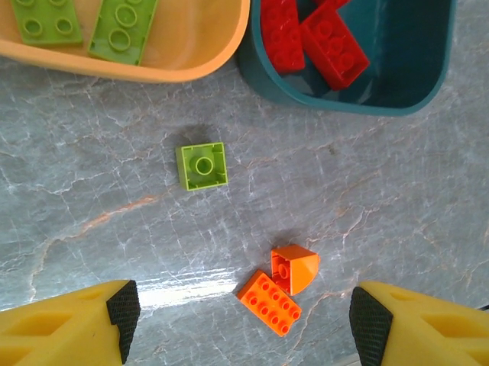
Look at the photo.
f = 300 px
**Question:** If the light green square brick at (202, 165) is handed over to where the sloped orange brick at (296, 268) sits, which way does it travel in the image, right or left?
**Answer:** right

**Question:** If the sloped orange brick at (296, 268) were mistakenly moved to exactly where the light green square brick at (202, 165) is, would it shift to the right or left?
**Answer:** left

